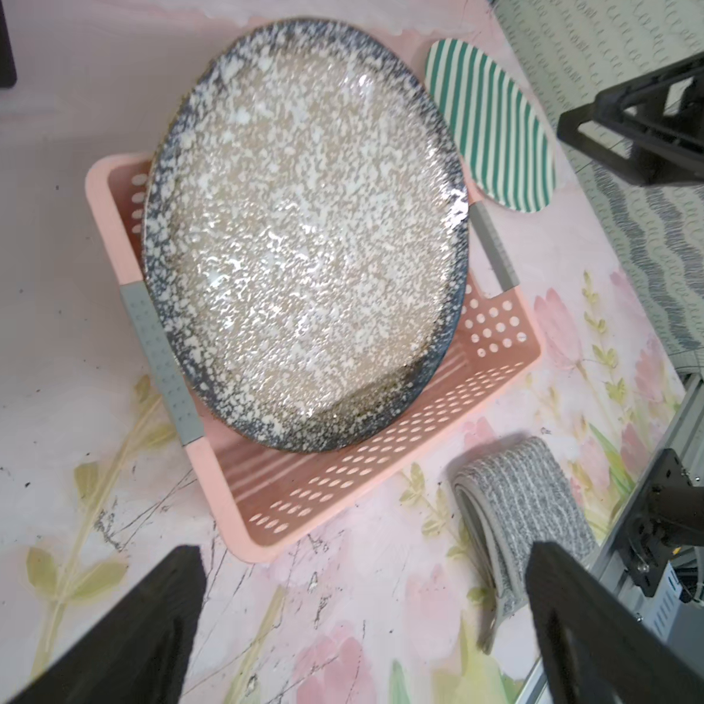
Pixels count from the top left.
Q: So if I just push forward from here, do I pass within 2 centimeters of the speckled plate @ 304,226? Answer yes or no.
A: no
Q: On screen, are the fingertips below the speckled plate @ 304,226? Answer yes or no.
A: yes
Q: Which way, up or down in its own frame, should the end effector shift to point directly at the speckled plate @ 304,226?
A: up
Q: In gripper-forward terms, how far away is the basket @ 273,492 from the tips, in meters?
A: 0.142 meters
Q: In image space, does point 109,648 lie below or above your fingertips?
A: below
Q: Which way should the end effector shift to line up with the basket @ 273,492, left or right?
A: left
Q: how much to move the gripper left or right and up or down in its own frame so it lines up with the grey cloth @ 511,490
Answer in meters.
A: right: 0.131 meters, down: 0.181 meters
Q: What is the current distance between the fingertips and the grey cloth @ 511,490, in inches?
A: 11.7 inches
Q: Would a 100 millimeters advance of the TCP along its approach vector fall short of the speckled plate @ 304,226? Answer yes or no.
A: yes
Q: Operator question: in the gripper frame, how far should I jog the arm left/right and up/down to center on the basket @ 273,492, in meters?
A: left: 0.064 meters, down: 0.126 meters
